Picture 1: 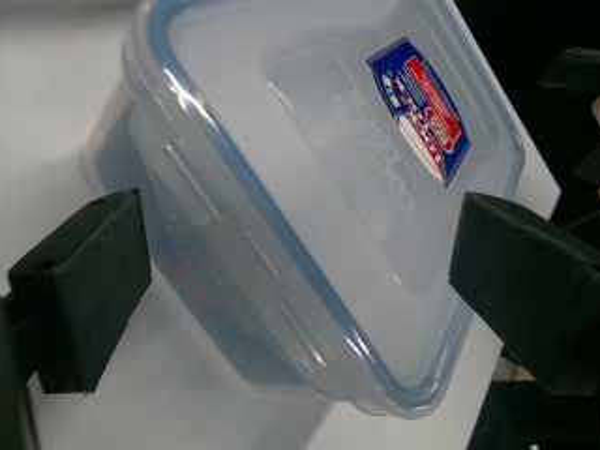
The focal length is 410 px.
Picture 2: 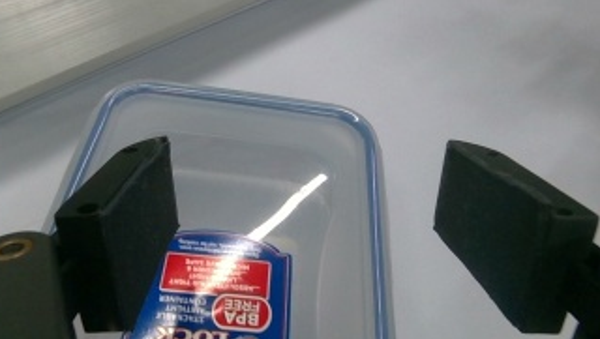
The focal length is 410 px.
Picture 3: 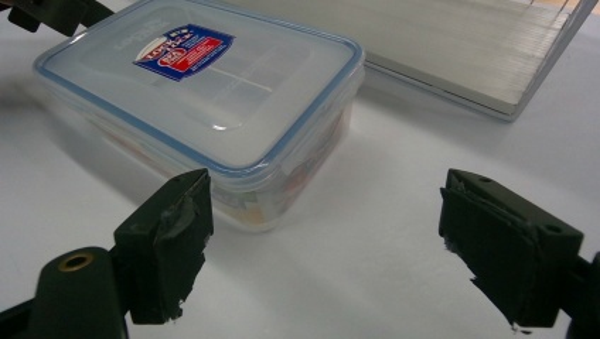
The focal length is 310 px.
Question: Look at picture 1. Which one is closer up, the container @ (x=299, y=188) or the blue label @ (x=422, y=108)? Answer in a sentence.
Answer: That's the container.

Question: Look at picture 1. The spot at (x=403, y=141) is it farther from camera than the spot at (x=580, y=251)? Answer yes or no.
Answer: Yes.

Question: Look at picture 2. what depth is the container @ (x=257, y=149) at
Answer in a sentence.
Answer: The depth is 25.4 cm.

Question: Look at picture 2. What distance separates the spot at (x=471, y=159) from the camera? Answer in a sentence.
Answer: The camera is 9.6 cm from the spot at (x=471, y=159).

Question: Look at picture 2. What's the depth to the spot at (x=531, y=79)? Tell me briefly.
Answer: 34.1 cm.

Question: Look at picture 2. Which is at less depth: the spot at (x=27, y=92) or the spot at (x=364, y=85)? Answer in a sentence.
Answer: I'd say the spot at (x=27, y=92).

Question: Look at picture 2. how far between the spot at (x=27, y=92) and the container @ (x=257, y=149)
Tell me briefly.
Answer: 14.3 cm or so.

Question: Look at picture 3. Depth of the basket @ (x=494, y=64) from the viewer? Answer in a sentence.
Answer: Its depth is about 25.1 cm.

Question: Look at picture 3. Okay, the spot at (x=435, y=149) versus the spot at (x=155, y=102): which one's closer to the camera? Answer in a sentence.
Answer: The closer one is the spot at (x=155, y=102).

